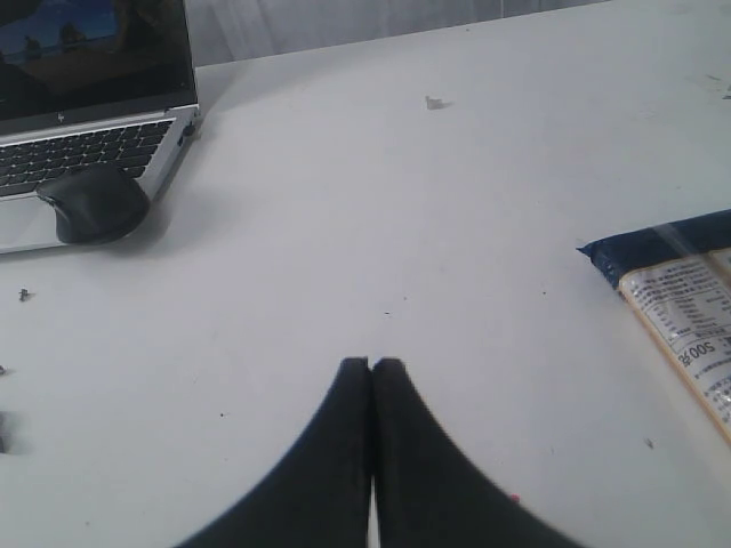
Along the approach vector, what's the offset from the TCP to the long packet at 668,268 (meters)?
0.170 meters
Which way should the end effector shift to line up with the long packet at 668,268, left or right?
right
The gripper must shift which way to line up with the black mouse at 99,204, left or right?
left
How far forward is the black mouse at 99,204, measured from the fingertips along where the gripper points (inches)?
11.3 inches
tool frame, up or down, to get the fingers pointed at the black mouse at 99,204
down
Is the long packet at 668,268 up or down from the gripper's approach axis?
down
